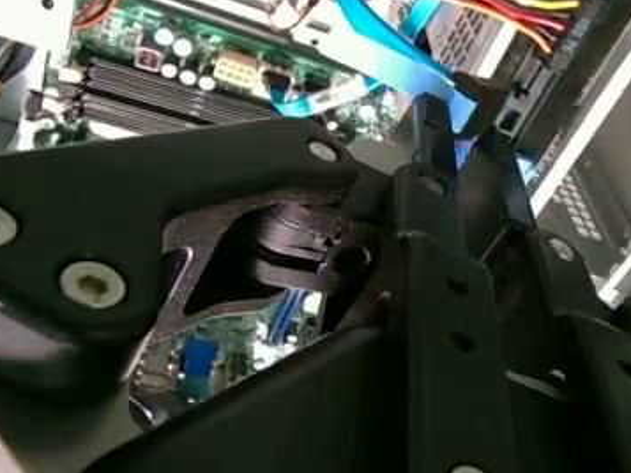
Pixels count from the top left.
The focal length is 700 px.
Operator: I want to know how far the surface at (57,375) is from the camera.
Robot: 0.071 metres.
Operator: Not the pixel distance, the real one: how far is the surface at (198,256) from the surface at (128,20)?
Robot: 0.277 metres.
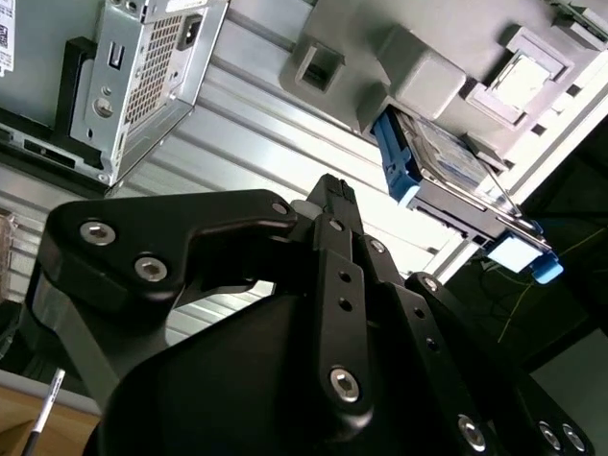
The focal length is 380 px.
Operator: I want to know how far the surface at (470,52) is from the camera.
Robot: 0.306 metres.
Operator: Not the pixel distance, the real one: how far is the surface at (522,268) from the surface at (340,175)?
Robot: 0.194 metres.
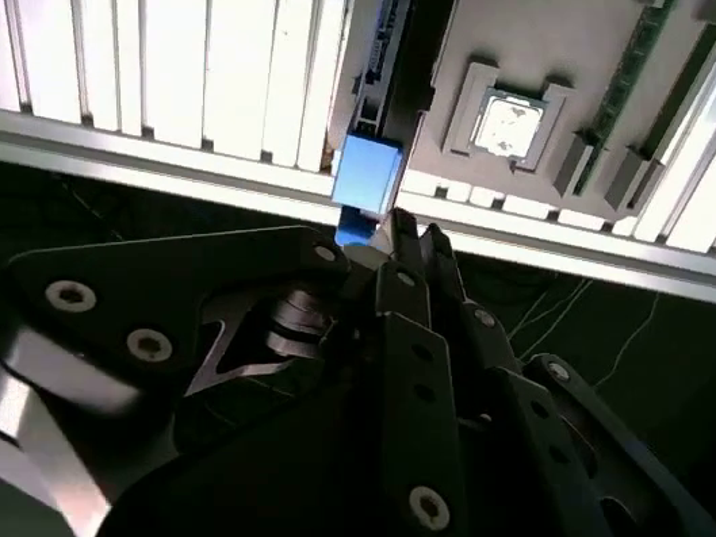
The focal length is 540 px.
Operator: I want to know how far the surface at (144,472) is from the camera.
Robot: 0.070 metres.
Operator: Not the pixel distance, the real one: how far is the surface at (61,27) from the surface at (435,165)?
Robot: 0.242 metres.
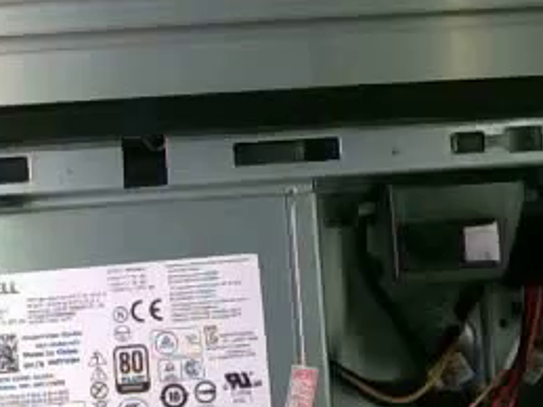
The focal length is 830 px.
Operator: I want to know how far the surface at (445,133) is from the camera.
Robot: 0.219 metres.
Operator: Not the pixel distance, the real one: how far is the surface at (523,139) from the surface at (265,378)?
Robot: 0.091 metres.
